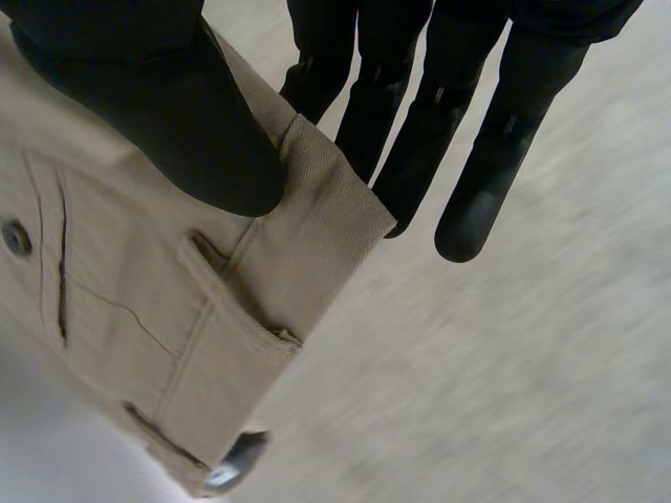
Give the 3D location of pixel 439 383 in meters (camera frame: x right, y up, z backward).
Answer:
(0.122, -0.152, -0.464)

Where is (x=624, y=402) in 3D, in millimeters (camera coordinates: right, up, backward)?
(328, -174, -459)

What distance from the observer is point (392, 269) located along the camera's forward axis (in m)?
0.46

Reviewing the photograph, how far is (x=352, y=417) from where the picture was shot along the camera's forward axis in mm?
468

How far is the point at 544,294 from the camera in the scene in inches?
18.01

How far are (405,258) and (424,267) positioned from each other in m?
0.02

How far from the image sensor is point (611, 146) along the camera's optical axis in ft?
1.46

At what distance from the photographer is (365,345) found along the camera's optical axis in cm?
46.4

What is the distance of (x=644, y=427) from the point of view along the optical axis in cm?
45.8

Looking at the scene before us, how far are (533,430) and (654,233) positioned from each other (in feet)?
0.84

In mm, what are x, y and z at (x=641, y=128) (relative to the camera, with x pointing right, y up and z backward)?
(336, 130, -444)

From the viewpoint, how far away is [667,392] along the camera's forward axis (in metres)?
0.46

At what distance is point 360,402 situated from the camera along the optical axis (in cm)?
46.7

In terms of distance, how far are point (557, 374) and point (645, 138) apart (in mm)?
276

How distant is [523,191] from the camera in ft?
1.48

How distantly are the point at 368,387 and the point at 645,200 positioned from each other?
36.7 centimetres

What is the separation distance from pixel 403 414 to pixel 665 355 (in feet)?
0.98

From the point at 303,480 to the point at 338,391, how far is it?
111mm
